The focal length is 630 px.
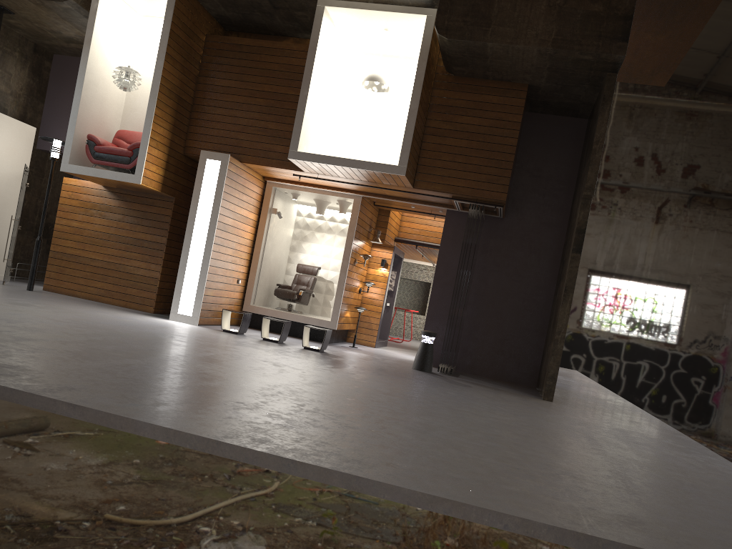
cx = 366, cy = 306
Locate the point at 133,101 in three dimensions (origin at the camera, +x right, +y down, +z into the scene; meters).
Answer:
(-4.49, -3.95, 12.21)

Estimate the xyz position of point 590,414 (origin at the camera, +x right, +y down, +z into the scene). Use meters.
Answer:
(3.24, 1.56, 9.12)

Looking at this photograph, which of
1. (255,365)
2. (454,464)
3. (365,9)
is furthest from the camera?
(365,9)

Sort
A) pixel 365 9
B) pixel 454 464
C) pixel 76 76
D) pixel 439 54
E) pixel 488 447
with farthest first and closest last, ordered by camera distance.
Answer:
pixel 76 76 → pixel 439 54 → pixel 365 9 → pixel 488 447 → pixel 454 464

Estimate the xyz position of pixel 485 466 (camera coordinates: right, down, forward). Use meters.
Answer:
(0.85, 1.14, 4.50)

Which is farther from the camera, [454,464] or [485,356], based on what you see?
[485,356]

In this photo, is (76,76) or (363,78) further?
(76,76)

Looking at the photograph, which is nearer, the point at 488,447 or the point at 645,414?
the point at 488,447

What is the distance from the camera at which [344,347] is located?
12763mm

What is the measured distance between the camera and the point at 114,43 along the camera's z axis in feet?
38.3

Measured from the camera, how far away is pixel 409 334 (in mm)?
21801

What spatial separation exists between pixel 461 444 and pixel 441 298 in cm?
725

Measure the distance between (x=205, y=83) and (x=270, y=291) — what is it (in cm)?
440

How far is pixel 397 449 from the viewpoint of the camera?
4510 millimetres

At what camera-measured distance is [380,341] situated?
14.6 metres

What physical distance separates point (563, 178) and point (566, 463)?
7.84m

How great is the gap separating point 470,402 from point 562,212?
540 cm

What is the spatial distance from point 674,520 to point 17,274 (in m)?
14.3

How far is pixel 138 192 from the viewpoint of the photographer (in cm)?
1208

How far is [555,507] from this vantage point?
3.77 metres

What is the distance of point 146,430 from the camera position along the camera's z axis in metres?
3.93

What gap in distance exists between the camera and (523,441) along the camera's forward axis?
5.82 metres

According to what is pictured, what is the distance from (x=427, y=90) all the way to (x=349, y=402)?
649 centimetres
